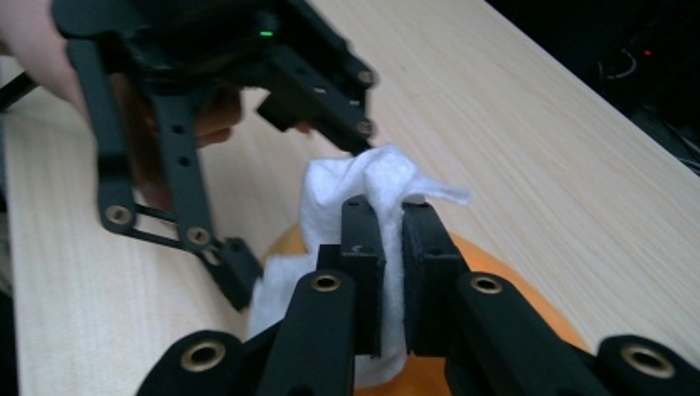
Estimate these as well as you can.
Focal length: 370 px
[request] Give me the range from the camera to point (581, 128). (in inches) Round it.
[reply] 16 in
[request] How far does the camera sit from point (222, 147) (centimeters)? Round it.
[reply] 28 cm
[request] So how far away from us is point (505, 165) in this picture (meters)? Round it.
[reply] 0.34 m
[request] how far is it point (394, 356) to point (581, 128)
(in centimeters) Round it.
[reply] 43 cm
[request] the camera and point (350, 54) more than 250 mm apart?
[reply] no
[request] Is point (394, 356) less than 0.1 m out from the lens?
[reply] yes
